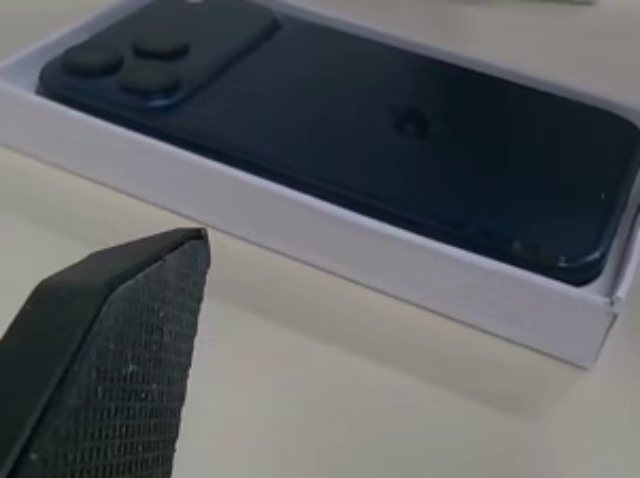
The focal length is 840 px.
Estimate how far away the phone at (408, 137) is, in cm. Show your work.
Physical size ≈ 15.2 cm
Endpoints: (98, 34), (624, 209)
Size in pixels = √((624 − 98)² + (209 − 34)²) = 554 px
Distance from the camera = focal length × physical size / size in pixels = 840 × 15.2 / 554 = 23.0 cm
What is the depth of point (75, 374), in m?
0.065
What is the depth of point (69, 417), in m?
0.064
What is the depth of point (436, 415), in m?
0.178
